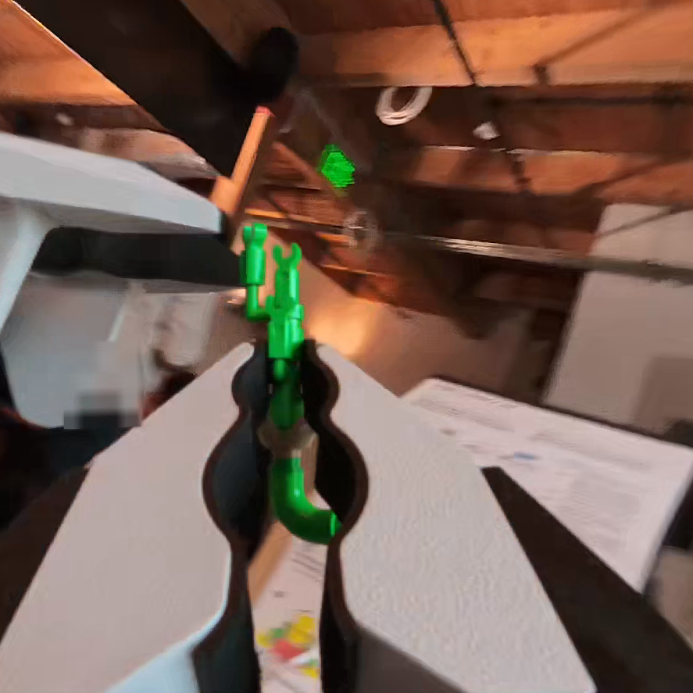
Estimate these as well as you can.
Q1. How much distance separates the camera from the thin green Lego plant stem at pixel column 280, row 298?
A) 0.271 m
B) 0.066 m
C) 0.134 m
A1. C

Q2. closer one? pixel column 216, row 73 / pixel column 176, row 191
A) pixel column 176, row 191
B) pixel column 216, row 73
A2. A

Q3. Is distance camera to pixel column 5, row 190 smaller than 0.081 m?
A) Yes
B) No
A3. B

